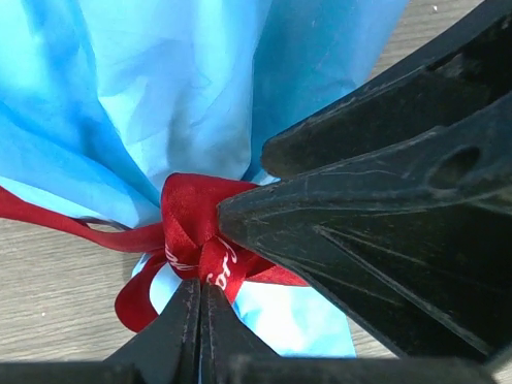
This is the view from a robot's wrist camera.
Query: By how much should the gripper move forward to bring its tips level with the red ribbon @ 183,241?
Result: roughly 0.4 inches
